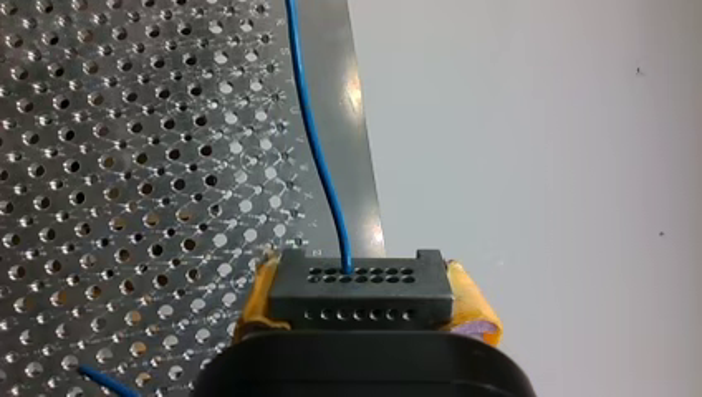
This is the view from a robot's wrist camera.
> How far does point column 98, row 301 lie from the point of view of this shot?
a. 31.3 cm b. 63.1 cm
a
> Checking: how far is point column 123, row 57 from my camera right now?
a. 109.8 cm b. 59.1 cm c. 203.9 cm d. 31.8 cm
d
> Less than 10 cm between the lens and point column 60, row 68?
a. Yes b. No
b
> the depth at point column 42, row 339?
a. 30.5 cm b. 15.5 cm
a
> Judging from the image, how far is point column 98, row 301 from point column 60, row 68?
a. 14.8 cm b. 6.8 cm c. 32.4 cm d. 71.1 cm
a
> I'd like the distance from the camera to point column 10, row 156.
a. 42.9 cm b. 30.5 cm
b
